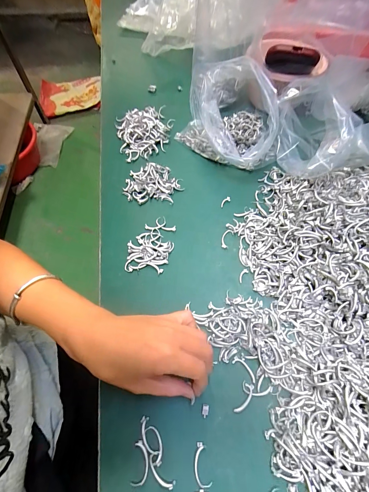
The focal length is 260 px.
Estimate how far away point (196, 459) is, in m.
0.230
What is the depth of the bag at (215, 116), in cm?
42.8
